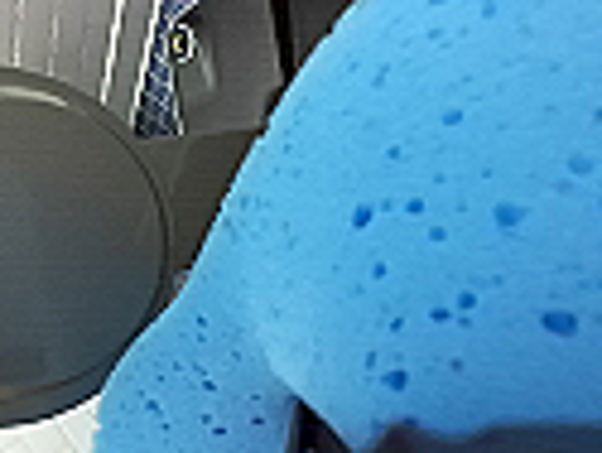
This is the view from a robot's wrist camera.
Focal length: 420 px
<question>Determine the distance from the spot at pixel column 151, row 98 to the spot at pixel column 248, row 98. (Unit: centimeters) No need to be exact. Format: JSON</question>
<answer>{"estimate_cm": 62}</answer>
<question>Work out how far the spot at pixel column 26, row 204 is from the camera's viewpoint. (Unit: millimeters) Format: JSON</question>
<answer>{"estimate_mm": 148}</answer>
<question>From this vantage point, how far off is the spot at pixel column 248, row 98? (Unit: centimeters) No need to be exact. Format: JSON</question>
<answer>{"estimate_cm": 62}</answer>
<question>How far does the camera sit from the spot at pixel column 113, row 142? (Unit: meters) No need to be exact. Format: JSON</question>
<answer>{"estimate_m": 0.17}</answer>
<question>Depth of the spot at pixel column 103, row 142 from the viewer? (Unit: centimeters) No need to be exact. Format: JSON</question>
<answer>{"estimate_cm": 17}</answer>
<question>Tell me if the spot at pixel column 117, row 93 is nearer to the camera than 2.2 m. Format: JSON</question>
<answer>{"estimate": true}</answer>
